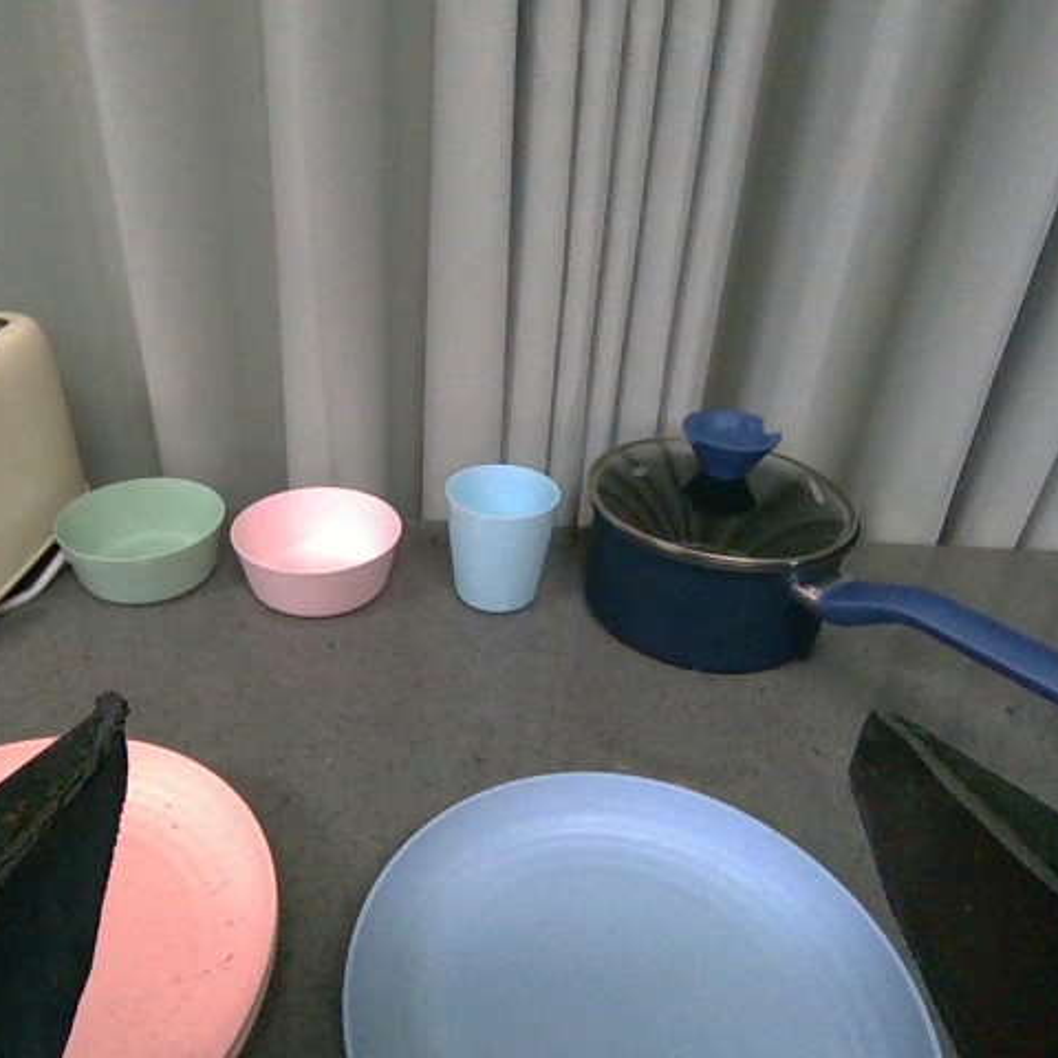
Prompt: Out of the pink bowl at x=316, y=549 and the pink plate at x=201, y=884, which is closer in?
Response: The pink plate, I think.

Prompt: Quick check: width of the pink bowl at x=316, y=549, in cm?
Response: I'd say 11 centimetres.

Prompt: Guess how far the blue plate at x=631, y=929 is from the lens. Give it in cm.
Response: Approximately 38 centimetres.

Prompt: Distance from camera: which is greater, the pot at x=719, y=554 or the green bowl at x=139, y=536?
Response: The green bowl sits farther back.

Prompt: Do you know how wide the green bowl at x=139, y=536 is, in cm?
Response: Close to 11 centimetres.

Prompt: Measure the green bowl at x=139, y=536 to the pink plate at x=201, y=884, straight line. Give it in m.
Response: About 0.33 metres.

